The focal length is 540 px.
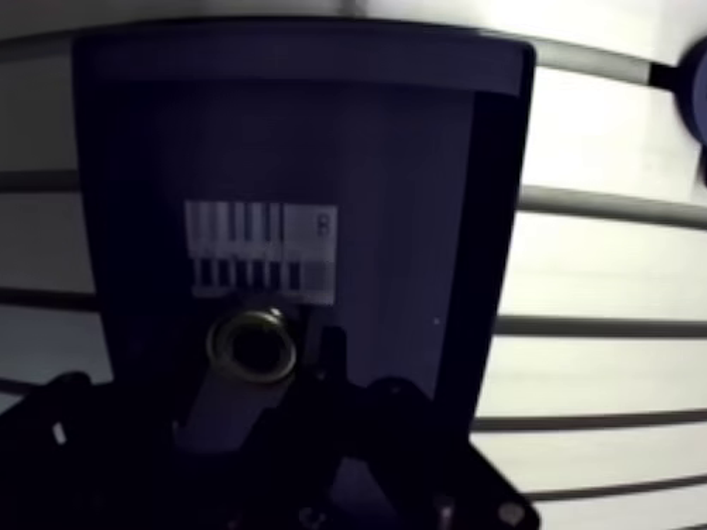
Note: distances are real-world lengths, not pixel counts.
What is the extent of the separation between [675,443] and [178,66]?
0.891 feet

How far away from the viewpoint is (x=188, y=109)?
158 mm

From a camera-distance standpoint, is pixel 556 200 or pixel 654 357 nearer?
pixel 556 200

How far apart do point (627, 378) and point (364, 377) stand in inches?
4.53

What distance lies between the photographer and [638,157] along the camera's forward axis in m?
0.17

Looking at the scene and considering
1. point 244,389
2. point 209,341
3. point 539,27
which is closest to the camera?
point 539,27

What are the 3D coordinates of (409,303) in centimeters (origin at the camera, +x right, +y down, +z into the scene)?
(1.9, 1.3, 18.6)

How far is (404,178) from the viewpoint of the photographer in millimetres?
168

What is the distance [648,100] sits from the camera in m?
0.16

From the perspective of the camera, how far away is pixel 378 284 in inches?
7.21

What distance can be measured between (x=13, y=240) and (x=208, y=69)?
11.6 cm

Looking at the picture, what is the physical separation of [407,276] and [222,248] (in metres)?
0.06

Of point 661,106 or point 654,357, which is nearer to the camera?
point 661,106

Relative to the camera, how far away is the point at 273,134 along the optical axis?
161 mm

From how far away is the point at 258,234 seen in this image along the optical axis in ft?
0.57

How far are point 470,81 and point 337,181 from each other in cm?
5.4

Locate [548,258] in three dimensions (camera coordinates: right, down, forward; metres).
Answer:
(0.070, -0.003, 0.186)

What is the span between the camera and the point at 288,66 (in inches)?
5.21

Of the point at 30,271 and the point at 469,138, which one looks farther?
the point at 30,271

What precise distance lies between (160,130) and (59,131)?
0.04 m

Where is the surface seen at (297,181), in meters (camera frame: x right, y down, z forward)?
(-0.018, -0.026, 0.168)

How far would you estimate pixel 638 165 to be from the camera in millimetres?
170

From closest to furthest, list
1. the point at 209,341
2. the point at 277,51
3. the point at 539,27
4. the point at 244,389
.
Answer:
the point at 277,51
the point at 539,27
the point at 209,341
the point at 244,389
